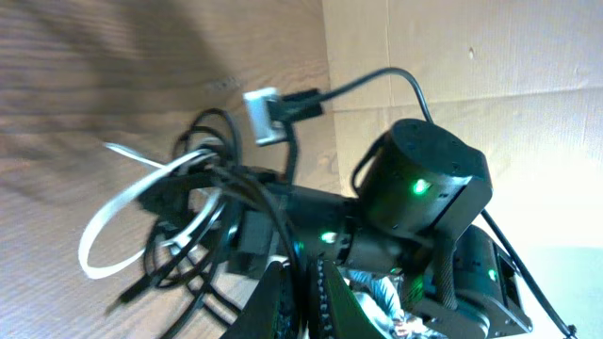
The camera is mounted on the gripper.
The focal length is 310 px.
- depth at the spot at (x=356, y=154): 93.1 centimeters
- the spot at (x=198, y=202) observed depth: 23.5 centimeters
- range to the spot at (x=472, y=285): 20.5 centimeters
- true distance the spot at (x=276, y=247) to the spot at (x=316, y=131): 60.4 centimeters
